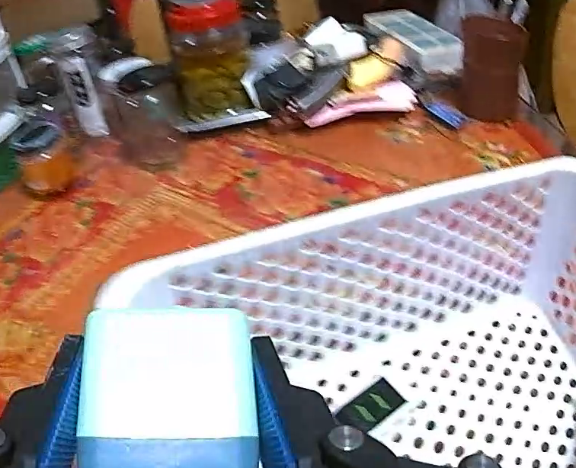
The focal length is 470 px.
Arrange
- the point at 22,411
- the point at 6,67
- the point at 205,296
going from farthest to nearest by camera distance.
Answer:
the point at 6,67
the point at 205,296
the point at 22,411

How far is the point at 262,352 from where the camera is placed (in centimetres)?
11.1

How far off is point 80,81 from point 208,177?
0.679 feet

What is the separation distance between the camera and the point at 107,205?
47.5 cm

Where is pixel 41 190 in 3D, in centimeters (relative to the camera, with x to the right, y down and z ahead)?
(-27.9, -5.0, 48.1)

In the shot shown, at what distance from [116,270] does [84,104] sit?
25.8cm

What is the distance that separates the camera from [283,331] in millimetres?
282

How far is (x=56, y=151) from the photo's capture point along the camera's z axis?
18.44 inches

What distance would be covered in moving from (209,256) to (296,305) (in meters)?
0.066

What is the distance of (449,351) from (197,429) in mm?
258

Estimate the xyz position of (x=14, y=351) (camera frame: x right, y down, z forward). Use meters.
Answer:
(-0.226, 0.102, 0.337)

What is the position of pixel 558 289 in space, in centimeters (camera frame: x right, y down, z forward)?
(20.4, 4.0, 30.4)

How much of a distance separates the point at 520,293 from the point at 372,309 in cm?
13.2

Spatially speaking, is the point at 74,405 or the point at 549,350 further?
the point at 549,350

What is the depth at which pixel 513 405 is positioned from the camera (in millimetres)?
275

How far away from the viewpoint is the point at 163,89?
469mm

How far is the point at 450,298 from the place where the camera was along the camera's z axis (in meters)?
0.308

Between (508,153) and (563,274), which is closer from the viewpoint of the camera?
(563,274)

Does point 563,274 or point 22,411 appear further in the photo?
point 563,274

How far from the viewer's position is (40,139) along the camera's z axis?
1.493 feet

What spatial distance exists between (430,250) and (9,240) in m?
0.422

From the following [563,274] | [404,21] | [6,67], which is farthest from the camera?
[404,21]

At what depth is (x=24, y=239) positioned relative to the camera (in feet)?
1.452
